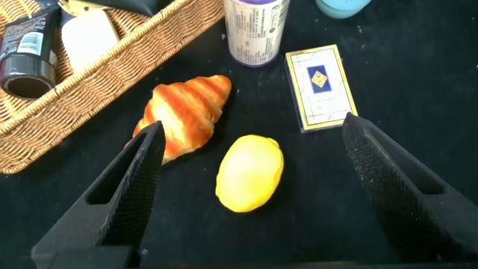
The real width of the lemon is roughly 5.7 cm.
